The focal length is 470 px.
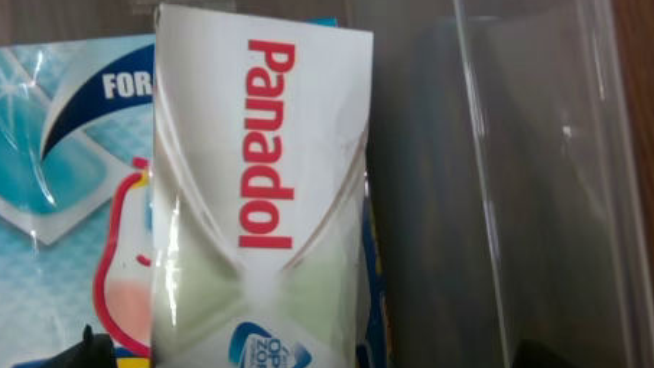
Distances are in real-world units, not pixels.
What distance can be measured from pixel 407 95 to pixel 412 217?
4.4 cm

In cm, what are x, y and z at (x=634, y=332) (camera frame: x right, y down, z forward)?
(12.4, 6.0, 18.8)

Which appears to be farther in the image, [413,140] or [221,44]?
[413,140]

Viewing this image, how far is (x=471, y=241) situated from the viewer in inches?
6.93

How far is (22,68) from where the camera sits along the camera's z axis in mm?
127

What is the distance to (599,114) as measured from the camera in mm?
191

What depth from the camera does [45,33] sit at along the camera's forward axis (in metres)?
0.150

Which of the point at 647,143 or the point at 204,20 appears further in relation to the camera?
the point at 647,143

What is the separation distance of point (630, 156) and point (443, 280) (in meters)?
0.095

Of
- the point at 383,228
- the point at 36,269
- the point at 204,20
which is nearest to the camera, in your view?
the point at 204,20

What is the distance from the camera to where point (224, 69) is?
0.095 meters

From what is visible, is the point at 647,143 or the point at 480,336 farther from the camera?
the point at 647,143

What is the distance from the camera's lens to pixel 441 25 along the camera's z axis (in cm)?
17.9

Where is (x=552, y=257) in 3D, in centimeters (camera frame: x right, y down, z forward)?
(8.7, 2.9, 18.3)

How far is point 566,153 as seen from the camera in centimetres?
18.7

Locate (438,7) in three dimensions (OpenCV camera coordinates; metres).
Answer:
(0.042, -0.066, 0.179)

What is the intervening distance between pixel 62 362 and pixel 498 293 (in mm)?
149

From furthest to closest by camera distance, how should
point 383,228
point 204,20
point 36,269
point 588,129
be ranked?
point 588,129 → point 383,228 → point 36,269 → point 204,20

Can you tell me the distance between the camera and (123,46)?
5.19 inches

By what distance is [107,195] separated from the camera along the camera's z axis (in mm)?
125

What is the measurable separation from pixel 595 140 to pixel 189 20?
0.543 ft

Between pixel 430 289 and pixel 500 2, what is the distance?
113 mm

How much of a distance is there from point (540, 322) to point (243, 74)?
0.494 feet
